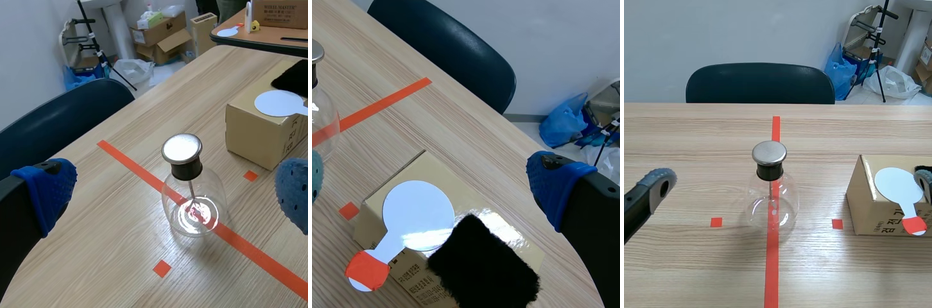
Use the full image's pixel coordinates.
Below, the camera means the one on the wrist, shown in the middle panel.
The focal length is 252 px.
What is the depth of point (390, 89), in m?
0.49
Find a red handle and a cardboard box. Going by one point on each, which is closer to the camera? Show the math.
Red handle: pixel (369, 269), depth ~ 19.2 cm
Cardboard box: pixel (399, 263), depth ~ 24.9 cm
Comparison: 19.2 < 24.9
Closer: red handle
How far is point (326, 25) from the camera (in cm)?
54.5
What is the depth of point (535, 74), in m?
1.47
